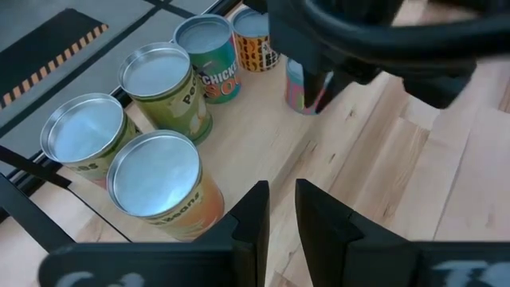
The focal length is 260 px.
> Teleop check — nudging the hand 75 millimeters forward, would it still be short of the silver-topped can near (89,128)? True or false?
True
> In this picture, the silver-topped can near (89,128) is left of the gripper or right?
Left
